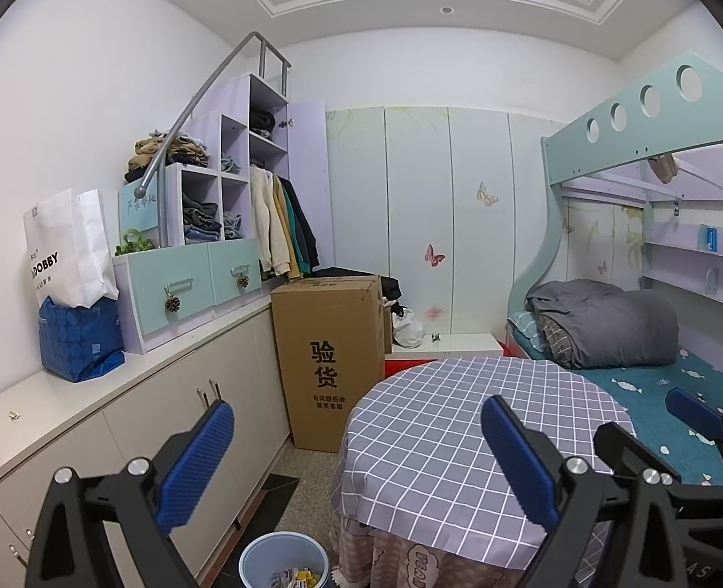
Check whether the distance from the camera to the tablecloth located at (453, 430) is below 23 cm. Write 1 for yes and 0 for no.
0
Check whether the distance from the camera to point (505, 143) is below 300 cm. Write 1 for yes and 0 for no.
1
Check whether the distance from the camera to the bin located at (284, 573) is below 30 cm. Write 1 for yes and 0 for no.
0
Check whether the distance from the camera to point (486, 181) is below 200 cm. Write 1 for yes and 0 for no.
1
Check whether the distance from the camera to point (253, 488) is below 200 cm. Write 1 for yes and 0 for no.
1
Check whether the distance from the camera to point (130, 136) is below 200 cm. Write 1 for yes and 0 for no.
1
